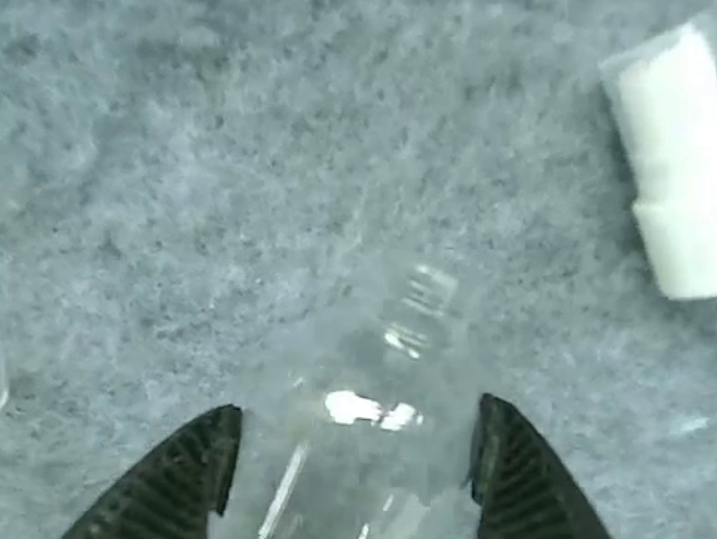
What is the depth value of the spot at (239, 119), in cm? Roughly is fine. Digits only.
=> 13
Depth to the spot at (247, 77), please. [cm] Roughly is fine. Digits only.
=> 13
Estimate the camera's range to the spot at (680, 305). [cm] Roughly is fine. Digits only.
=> 13
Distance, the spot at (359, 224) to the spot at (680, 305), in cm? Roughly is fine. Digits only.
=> 6
